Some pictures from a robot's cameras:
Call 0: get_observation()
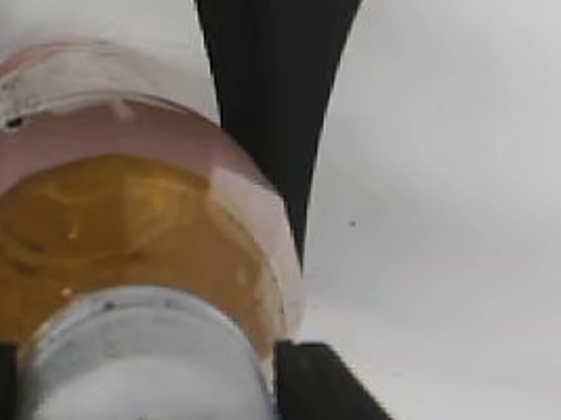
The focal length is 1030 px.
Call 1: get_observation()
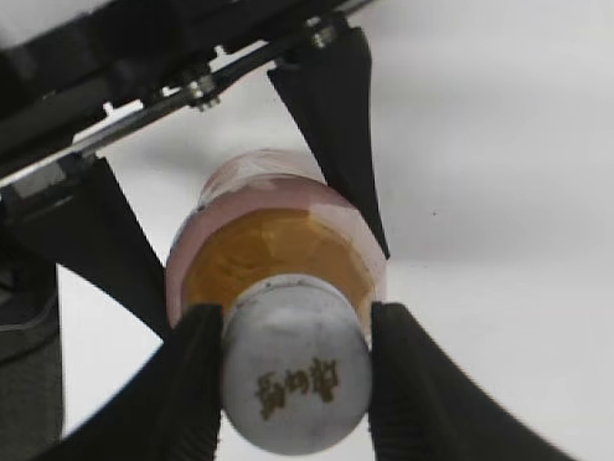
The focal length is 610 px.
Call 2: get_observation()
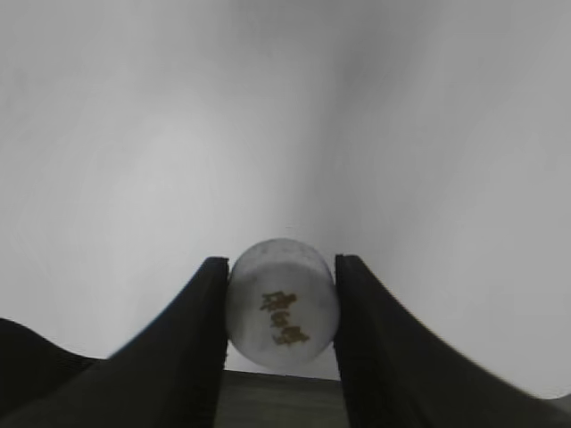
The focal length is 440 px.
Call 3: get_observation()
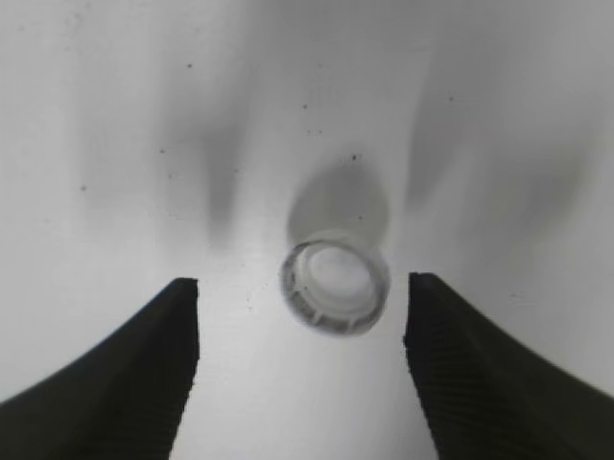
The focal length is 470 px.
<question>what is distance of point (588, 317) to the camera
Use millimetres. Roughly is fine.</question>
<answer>149 millimetres.</answer>
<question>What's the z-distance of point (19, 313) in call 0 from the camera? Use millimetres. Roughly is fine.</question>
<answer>130 millimetres.</answer>
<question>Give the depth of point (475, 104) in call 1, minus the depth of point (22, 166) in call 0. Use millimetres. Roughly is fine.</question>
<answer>181 millimetres.</answer>
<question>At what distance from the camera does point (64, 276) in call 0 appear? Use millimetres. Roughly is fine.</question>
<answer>131 millimetres.</answer>
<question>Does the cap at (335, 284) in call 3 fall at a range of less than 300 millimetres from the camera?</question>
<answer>Yes.</answer>
